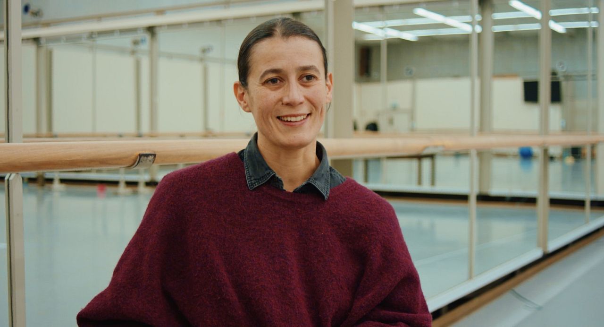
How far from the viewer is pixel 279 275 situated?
1210mm

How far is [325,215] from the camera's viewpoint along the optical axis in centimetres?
127

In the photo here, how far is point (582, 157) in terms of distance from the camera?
1141cm

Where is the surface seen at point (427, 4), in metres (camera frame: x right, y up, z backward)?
(1.91, 2.41, -9.02)

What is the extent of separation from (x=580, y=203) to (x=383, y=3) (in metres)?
4.04

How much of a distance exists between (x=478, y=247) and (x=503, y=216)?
96.3 inches

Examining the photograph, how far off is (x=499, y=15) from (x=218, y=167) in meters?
8.59

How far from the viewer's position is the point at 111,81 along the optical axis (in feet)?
13.9

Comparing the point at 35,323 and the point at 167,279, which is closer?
the point at 167,279

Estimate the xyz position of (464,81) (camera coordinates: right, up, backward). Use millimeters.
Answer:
(3645, 1846, -13273)

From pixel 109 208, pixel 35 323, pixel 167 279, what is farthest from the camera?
pixel 109 208

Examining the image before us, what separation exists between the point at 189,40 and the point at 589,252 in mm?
4212

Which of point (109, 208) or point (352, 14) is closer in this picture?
point (352, 14)

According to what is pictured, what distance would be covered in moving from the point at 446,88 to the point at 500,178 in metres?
3.70

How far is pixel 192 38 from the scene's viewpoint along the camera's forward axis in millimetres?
5996

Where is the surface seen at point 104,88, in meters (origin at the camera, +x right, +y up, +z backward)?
(-1.33, 0.50, -3.98)

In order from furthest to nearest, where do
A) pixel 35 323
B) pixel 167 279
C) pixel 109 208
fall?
pixel 109 208 → pixel 35 323 → pixel 167 279

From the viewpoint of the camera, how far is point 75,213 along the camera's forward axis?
4008 mm

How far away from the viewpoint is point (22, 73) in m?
1.42

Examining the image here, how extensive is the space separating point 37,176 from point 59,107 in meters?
1.07

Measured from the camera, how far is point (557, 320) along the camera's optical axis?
3.12m

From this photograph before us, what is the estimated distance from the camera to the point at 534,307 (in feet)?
11.0

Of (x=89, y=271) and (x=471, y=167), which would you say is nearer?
(x=89, y=271)
